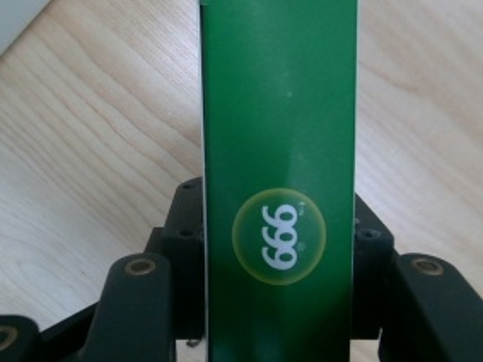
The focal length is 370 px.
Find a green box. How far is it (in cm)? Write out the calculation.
Location: (279, 26)
Edges: (205, 187), (352, 187)
Apparent size = 352 - 205 = 147 px
Real size: about 2.7 cm
Distance from the camera = focal length * real size / apparent size = 370 * 2.7 / 147 = 6.8 cm
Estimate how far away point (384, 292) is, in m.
0.077
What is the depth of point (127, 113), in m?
0.203
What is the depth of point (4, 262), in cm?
20.3
